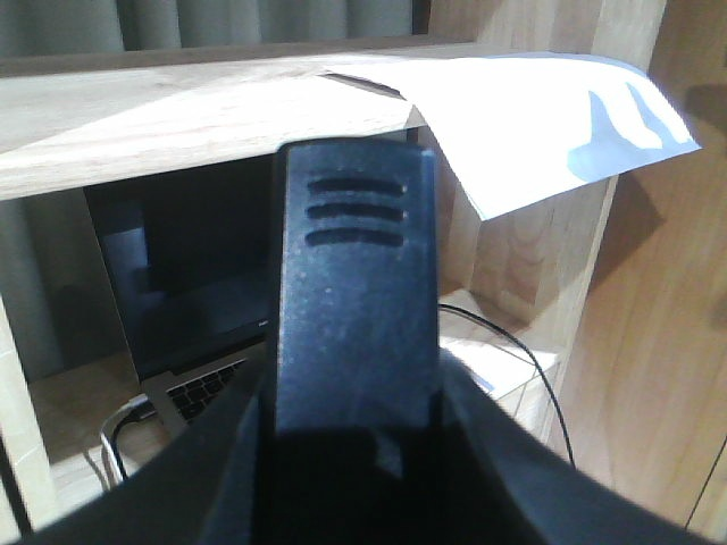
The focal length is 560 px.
**Question:** Tell me the distance from the camera to the point @ column 358, row 285. (Unit: millimetres) Return JSON.
**Answer:** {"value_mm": 92}

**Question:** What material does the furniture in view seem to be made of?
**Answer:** It looks like wood with a visible grain.

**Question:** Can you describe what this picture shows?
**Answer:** A dark gripper part with three slots near its top is in front of a light wooden shelf unit, which holds an open laptop and a black cable, with a white and blue sheet draped over its top.

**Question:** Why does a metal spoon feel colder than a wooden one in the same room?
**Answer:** Metal conducts heat away from your hand faster than wood does.

**Question:** How far from the camera would you say the spot at column 599, row 340 is (millimetres)? Return JSON.
**Answer:** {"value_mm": 720}

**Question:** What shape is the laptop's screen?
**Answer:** It is rectangular.

